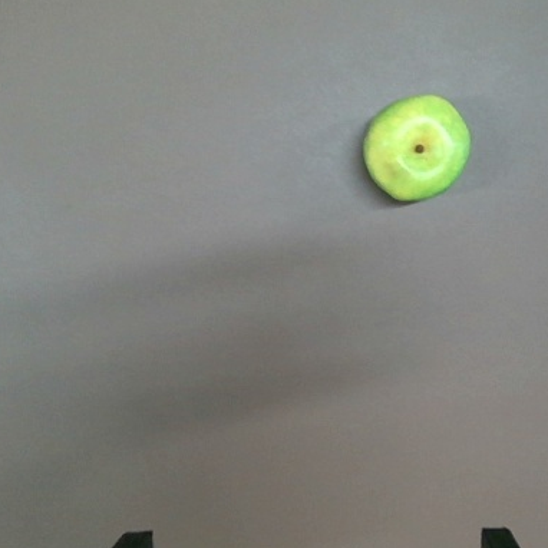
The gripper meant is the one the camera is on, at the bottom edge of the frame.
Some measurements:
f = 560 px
[INFO] the green apple left or right of hand: Right
[INFO] the green apple depth estimate: 0.410 meters
[INFO] gripper line to the green apple, vertical (wrist cam): 0.176 meters up
